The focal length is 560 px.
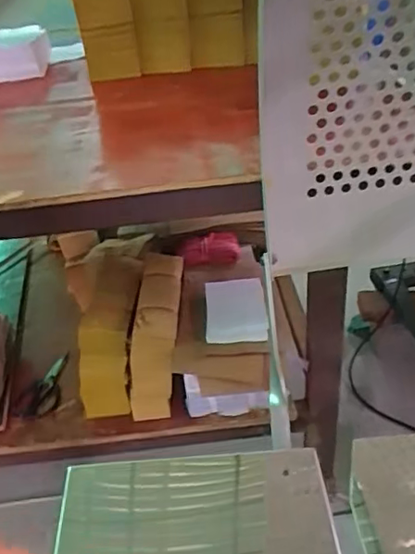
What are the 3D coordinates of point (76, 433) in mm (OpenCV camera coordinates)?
(-255, 303, 1086)

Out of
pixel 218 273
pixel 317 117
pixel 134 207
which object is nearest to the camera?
pixel 317 117

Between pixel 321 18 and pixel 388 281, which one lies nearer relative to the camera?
pixel 321 18

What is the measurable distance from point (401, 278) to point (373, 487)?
0.816 meters

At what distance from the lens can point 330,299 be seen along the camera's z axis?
3.250ft

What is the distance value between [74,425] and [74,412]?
50 millimetres

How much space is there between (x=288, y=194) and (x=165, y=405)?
58.3cm

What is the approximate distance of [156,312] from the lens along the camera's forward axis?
103.8 centimetres

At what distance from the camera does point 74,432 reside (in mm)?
1088

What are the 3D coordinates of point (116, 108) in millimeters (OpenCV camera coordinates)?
(-172, -318, 1050)

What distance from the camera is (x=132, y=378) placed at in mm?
1076

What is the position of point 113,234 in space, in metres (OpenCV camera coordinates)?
(-0.234, -0.105, 1.384)

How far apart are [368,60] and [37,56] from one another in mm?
882

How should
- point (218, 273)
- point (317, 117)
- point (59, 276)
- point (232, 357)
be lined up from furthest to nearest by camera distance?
point (59, 276), point (218, 273), point (232, 357), point (317, 117)

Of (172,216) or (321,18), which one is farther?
(172,216)

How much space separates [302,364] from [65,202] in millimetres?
517

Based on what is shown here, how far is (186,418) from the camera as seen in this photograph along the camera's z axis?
3.591 ft

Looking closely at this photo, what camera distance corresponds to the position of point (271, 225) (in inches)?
25.95

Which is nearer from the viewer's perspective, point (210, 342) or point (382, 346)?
point (210, 342)

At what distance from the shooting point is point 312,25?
547 millimetres

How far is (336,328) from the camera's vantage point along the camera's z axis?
1032 mm

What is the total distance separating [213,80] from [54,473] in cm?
94.8

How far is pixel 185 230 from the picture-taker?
49.16 inches
